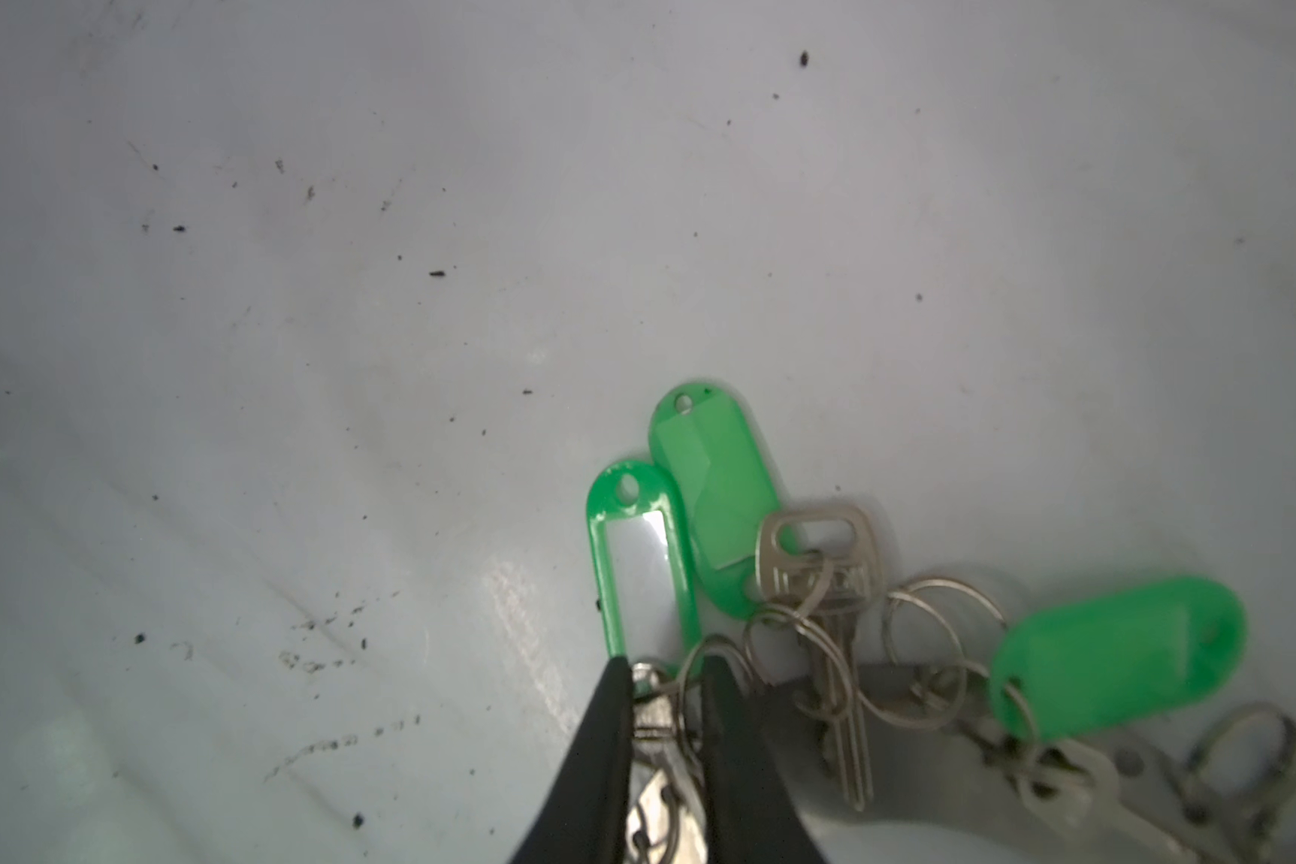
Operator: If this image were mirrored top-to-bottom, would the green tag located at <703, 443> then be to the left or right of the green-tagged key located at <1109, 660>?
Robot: left
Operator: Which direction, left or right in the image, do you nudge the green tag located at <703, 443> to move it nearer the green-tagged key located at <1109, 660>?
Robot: right
